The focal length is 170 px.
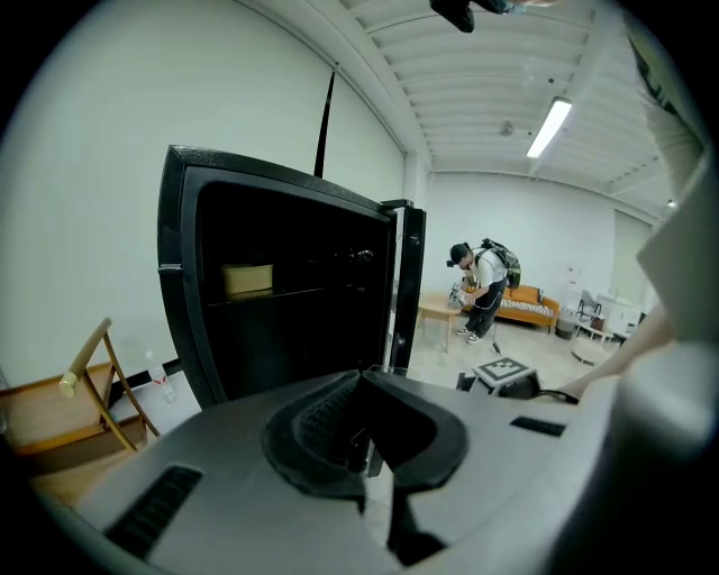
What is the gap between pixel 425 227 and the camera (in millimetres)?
332

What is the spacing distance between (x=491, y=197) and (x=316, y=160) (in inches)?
134.36

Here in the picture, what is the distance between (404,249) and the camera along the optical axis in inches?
13.49

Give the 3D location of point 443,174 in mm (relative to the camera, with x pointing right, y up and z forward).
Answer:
(1713, 2376, 2937)

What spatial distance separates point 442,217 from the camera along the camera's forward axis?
3145 millimetres

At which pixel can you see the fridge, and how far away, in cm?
(281, 293), 29.9 cm

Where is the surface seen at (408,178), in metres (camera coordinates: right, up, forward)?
(0.772, 1.798, 2.416)

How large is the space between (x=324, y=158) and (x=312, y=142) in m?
0.144

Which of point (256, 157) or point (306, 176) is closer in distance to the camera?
point (306, 176)

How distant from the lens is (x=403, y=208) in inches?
12.98

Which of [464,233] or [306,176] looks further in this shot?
[464,233]

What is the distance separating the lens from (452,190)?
9.625 ft

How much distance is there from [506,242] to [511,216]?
53.0cm

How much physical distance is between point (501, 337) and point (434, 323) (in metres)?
1.031

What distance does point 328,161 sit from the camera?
1.084m

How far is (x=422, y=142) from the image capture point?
2.216 meters

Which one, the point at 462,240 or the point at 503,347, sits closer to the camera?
the point at 503,347

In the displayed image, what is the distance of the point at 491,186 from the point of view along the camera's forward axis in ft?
8.401
